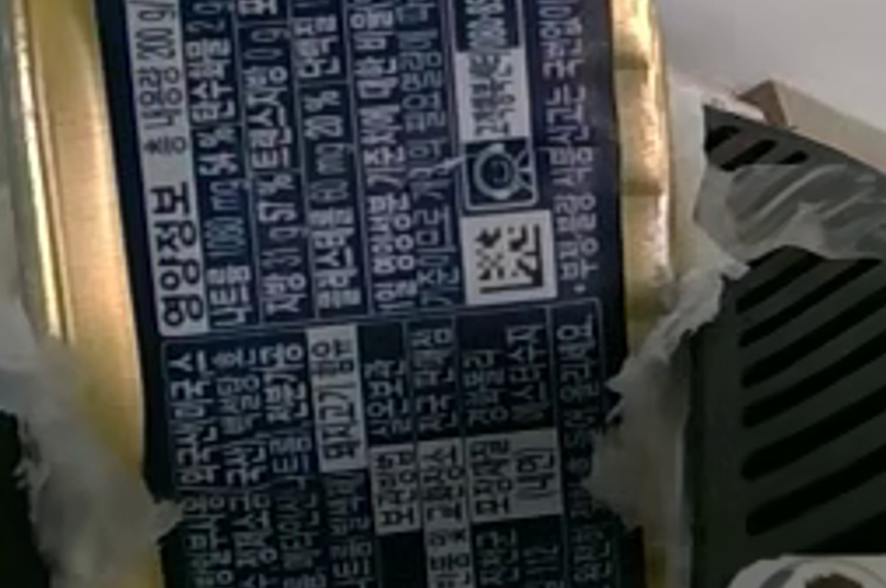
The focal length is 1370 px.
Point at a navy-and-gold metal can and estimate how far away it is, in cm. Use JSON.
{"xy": [337, 75], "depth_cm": 9.9}
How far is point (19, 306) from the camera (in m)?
0.099
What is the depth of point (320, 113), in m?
0.099
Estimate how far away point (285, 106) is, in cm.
9.9
